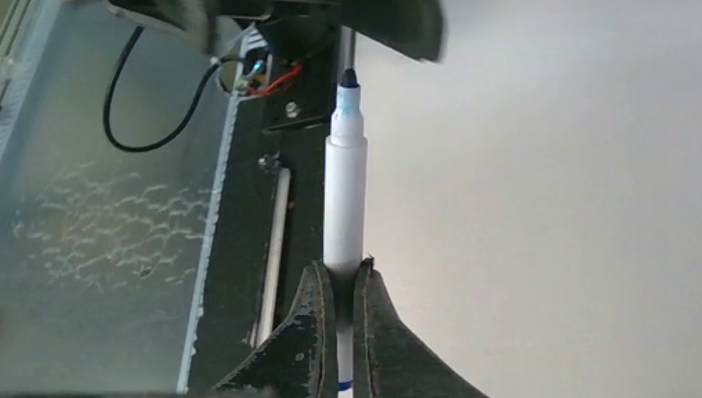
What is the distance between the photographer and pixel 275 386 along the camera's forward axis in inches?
3.11

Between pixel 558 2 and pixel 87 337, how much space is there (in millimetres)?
505

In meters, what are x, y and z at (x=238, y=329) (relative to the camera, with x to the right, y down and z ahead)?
(-0.089, 0.103, 0.469)

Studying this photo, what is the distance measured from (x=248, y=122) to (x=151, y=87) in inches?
6.44

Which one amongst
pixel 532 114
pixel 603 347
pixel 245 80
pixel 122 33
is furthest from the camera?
pixel 122 33

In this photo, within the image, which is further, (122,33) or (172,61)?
(122,33)

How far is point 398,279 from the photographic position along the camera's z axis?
0.441 metres

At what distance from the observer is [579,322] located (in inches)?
14.80

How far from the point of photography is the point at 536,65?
1.587 ft

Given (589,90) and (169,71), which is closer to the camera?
(589,90)

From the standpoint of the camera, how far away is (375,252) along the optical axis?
46.0cm

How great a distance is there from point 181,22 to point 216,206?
1.237ft

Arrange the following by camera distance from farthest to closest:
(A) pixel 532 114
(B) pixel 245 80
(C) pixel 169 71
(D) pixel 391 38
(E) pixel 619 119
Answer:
(C) pixel 169 71 → (B) pixel 245 80 → (A) pixel 532 114 → (E) pixel 619 119 → (D) pixel 391 38

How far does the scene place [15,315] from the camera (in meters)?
0.582

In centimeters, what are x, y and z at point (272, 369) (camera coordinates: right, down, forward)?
(-1.1, 2.5, 8.5)

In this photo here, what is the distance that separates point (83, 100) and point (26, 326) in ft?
0.927

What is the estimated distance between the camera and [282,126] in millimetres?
552

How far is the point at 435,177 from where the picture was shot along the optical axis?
47.1cm

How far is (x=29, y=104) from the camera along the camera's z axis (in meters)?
0.761

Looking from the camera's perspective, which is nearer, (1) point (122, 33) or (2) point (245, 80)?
(2) point (245, 80)

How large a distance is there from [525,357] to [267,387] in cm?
33.3

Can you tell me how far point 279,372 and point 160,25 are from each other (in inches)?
5.67

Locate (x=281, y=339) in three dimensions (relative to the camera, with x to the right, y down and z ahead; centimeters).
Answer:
(-1.1, 2.3, 9.8)
